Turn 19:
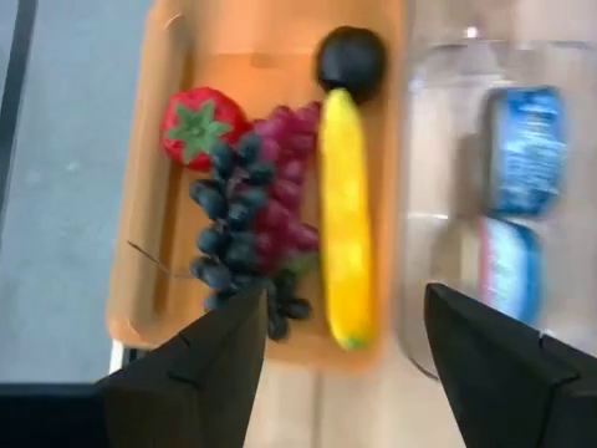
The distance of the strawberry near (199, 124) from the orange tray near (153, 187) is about 0.064 metres.
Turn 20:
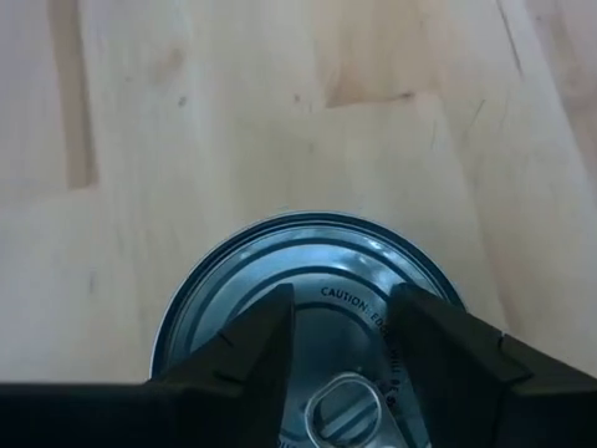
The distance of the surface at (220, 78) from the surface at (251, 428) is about 0.129 metres.
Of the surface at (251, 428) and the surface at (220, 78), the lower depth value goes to the surface at (251, 428).
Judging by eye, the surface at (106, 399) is 0.035 metres from the camera.
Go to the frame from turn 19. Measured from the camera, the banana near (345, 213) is 0.278 metres away.
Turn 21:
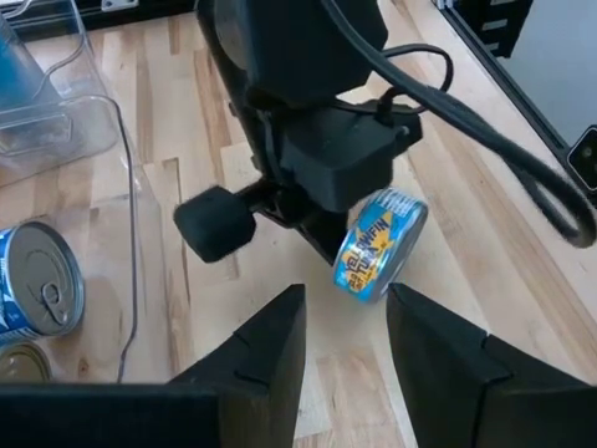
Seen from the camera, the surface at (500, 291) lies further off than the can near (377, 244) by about 0.070 metres.
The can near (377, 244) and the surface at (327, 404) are 0.122 metres apart.
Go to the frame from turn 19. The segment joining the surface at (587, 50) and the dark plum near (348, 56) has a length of 0.186 metres.
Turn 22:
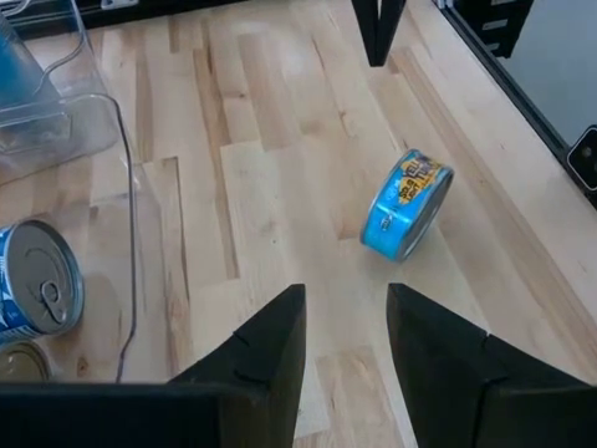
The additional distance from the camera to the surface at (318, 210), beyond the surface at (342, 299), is 0.050 metres.
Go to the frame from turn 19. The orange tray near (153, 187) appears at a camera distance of 0.312 metres.
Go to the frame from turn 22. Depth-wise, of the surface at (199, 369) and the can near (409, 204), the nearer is the surface at (199, 369).
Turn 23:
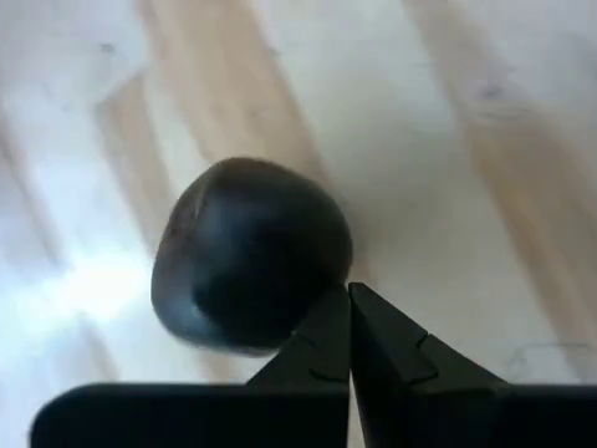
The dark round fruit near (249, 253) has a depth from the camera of 0.106 metres.
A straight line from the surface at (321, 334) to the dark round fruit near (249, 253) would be 0.038 metres long.
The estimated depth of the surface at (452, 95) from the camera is 0.120 metres.
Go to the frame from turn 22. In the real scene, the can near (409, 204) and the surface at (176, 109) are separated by 0.312 metres, point to point.
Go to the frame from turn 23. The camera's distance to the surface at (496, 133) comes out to 0.117 metres.
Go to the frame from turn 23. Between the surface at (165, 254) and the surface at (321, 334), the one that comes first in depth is the surface at (321, 334).
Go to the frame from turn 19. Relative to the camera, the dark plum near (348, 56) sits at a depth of 0.282 metres.
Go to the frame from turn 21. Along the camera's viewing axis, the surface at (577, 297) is 0.304 metres out.
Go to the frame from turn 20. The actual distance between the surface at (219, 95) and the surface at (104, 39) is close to 0.051 metres.
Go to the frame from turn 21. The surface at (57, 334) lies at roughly 0.296 metres from the camera.
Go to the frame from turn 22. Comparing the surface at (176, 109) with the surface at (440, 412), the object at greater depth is the surface at (176, 109).
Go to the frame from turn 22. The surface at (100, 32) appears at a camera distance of 0.562 metres.
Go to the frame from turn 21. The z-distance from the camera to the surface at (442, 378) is 0.072 metres.
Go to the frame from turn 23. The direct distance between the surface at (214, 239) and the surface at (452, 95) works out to 0.082 metres.
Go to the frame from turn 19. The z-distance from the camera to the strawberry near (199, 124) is 0.286 metres.
